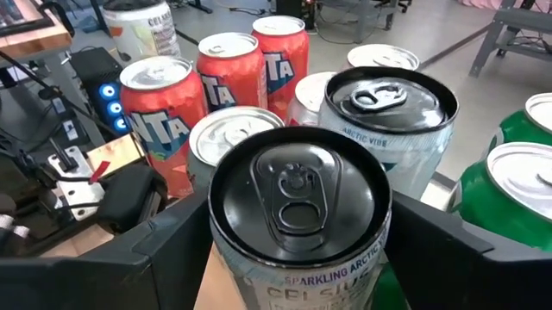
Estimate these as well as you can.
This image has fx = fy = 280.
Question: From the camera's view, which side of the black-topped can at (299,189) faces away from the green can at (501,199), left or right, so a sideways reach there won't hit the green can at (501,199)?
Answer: left

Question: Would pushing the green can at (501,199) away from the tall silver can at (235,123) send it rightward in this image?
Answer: yes

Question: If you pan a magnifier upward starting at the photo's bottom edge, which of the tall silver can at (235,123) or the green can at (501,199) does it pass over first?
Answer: the green can

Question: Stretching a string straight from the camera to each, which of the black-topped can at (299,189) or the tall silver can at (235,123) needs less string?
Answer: the black-topped can

